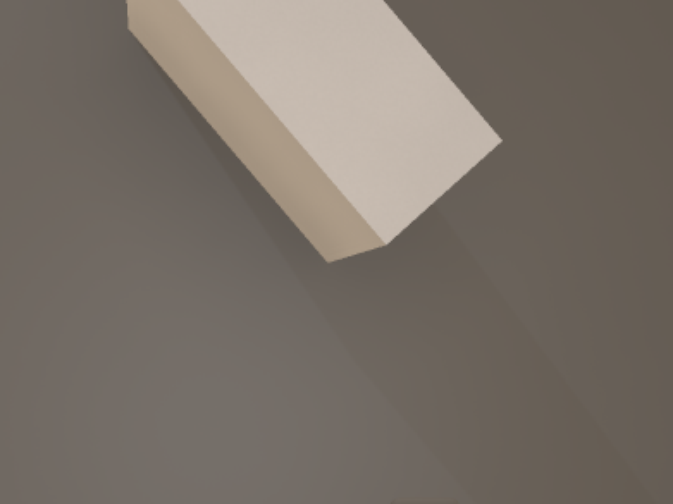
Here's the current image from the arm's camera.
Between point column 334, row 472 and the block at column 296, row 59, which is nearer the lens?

the block at column 296, row 59

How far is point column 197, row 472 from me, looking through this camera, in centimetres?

~20.5 cm

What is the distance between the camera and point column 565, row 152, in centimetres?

~23.7 cm

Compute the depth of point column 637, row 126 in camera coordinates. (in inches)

~9.6 in

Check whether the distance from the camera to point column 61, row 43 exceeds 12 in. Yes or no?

no

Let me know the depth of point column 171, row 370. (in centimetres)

~20.5 cm

